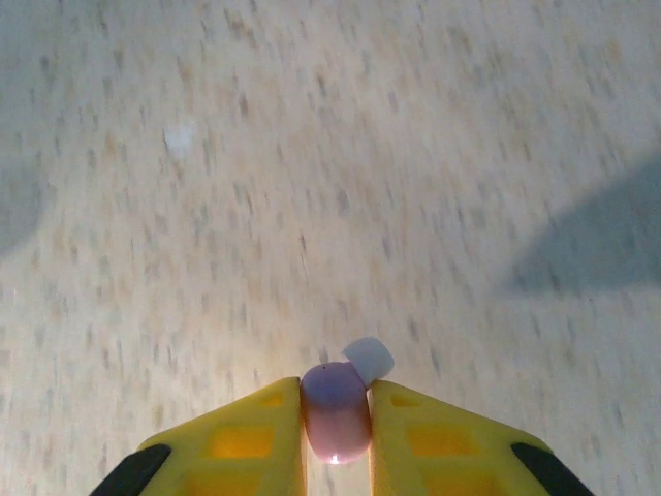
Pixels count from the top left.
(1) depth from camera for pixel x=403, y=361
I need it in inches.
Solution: 4.5 inches
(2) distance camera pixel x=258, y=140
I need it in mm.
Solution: 108 millimeters
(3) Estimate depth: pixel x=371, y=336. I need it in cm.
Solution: 11.3 centimeters
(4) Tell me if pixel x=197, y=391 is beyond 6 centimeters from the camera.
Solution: Yep
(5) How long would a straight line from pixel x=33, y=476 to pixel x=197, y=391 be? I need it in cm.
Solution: 5.9 centimeters
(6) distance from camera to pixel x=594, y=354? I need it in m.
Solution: 0.112 meters
